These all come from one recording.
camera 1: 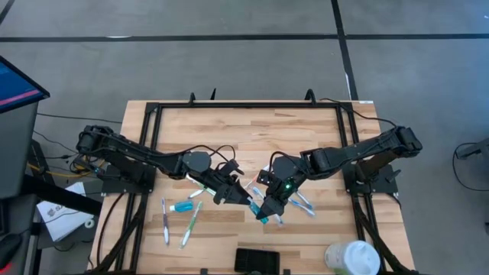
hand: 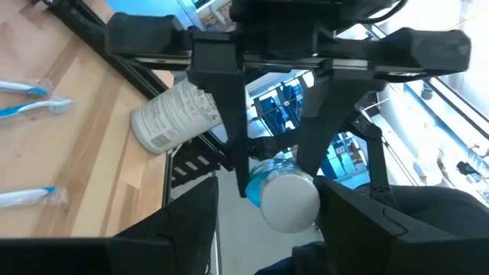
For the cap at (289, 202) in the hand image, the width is 2.3 cm.
